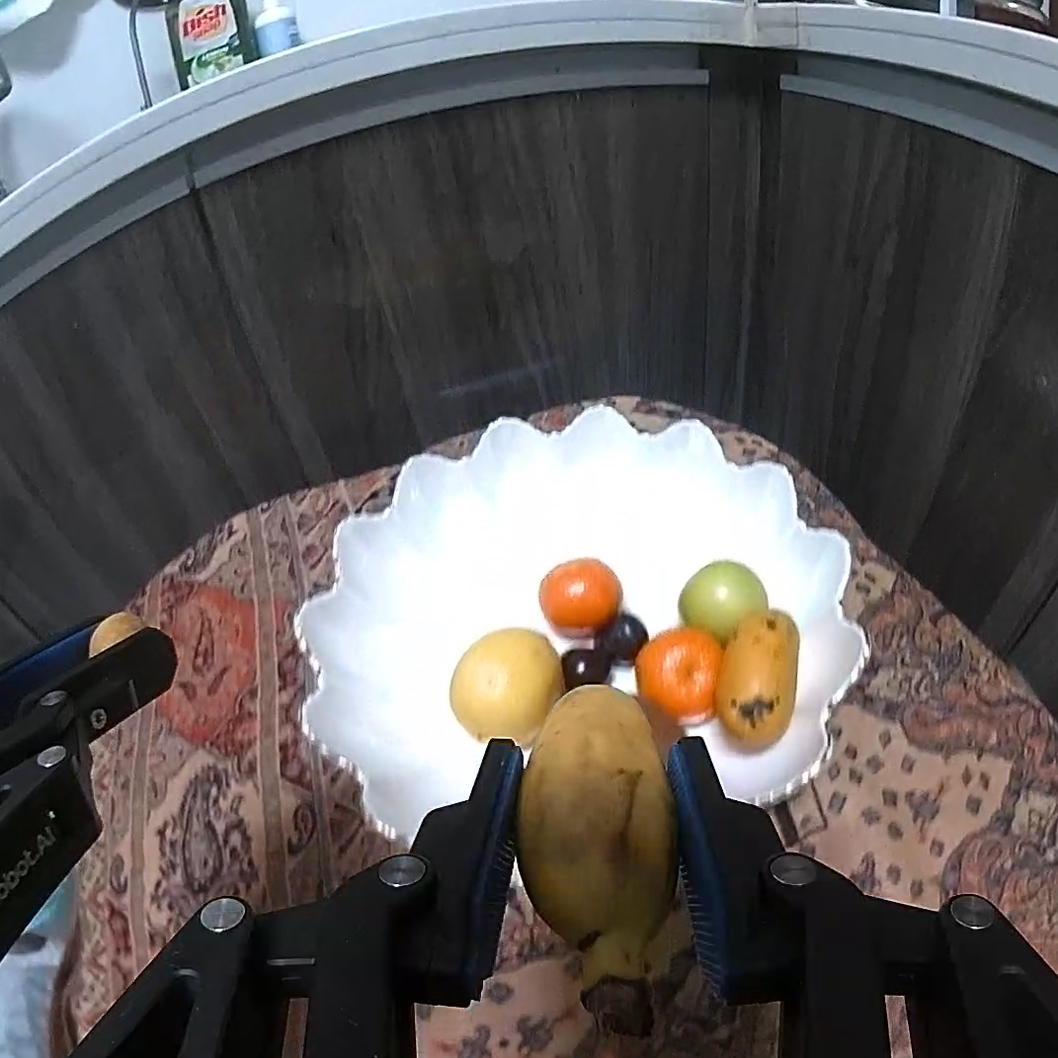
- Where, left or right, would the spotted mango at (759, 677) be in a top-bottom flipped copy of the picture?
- Right.
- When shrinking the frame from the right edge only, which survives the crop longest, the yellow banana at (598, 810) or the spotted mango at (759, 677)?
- The yellow banana.
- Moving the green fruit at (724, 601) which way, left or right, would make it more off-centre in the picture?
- Right.
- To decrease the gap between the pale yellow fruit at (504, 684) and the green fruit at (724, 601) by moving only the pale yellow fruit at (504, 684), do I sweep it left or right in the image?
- Right.
